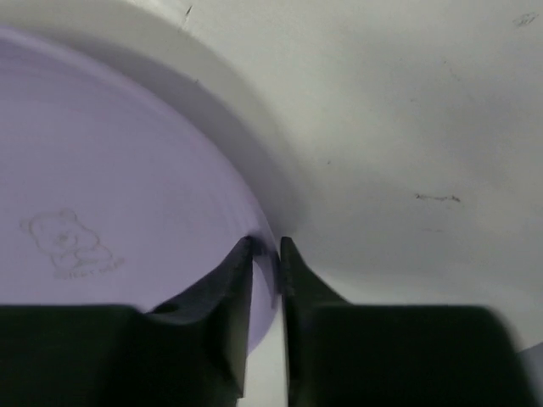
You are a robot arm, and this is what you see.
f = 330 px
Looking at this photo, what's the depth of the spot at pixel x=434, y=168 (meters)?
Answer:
Estimated at 0.119 meters.
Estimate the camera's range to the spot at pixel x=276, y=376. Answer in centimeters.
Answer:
Its depth is about 22.9 centimeters.
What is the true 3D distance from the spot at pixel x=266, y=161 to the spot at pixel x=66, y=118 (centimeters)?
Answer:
Roughly 7.4 centimeters in a straight line.
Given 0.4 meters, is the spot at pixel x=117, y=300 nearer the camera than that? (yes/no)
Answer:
Yes
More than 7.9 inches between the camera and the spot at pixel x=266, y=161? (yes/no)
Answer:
No
